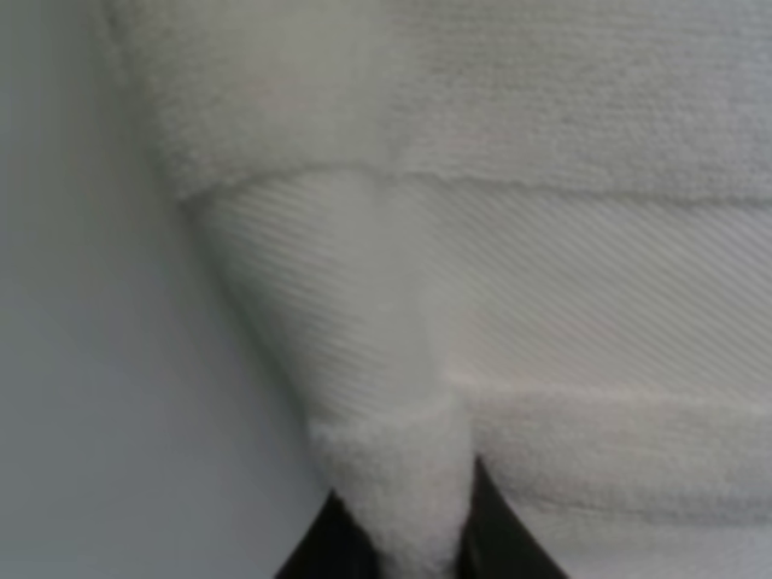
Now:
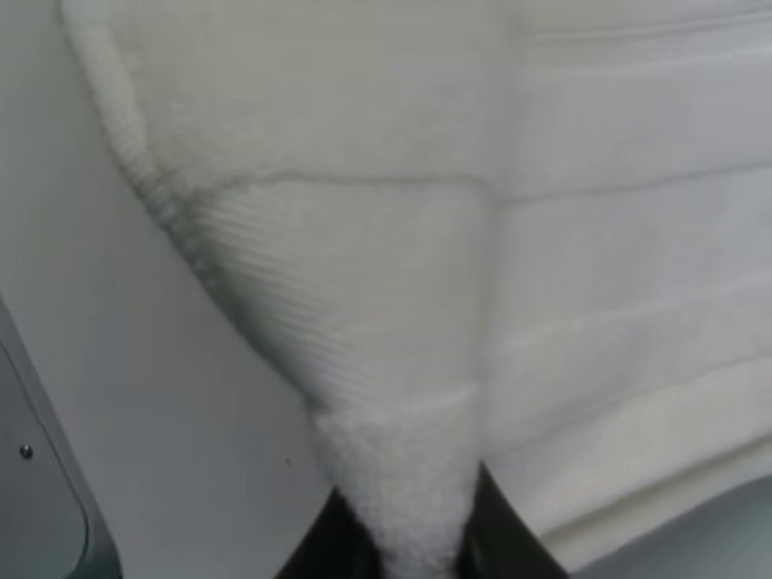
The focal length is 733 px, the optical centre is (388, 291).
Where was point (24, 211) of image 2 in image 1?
out of view
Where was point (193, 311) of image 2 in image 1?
out of view
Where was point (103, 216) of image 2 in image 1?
out of view
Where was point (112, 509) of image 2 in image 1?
out of view
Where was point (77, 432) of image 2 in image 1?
out of view
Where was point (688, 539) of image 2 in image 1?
out of view
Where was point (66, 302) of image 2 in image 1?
out of view
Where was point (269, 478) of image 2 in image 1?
out of view
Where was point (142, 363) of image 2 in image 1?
out of view
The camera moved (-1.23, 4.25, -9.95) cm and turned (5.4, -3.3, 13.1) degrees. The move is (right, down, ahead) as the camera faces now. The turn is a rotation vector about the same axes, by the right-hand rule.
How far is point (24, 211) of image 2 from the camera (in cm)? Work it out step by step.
Same point in image 1: out of view, so can't triangulate
Depth ≈ 21.8 cm
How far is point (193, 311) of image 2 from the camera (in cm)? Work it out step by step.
Same point in image 1: out of view, so can't triangulate
Depth ≈ 22.1 cm
